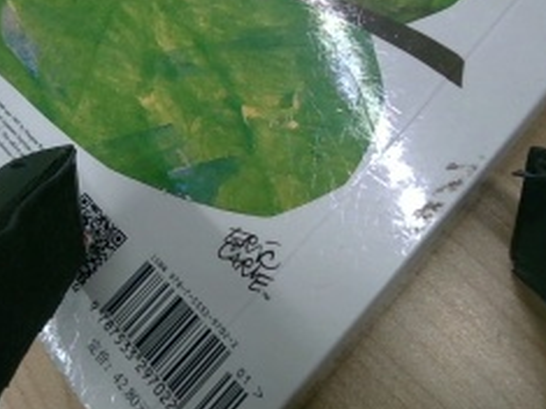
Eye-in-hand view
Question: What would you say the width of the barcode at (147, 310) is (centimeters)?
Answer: 1.1 centimetres.

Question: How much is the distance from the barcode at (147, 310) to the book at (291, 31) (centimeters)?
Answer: 5.5 centimetres.

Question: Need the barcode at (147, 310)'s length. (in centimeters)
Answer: 2.0 centimetres.

